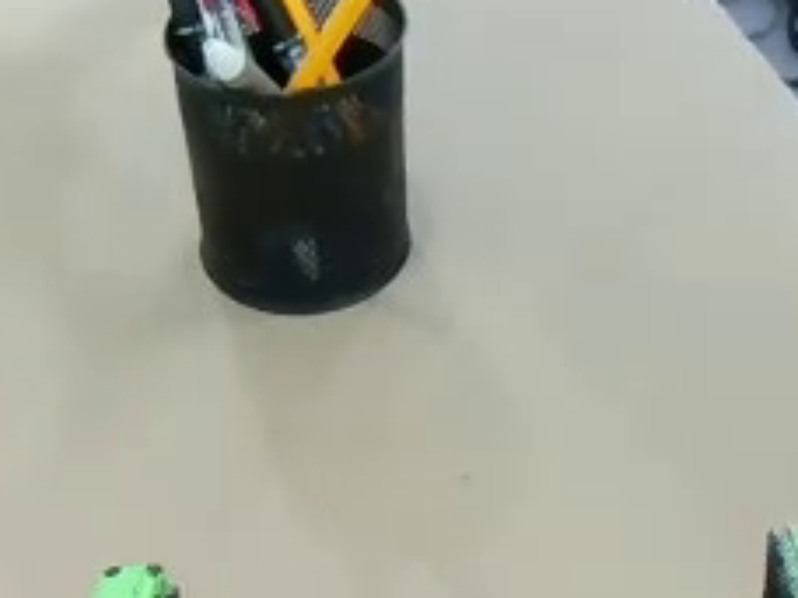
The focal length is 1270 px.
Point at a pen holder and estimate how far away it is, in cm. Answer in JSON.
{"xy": [295, 169], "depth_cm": 40.5}
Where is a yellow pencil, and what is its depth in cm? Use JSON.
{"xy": [320, 71], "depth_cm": 39.6}
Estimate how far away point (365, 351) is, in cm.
44.0
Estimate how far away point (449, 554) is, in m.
0.382
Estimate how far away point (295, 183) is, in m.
0.409
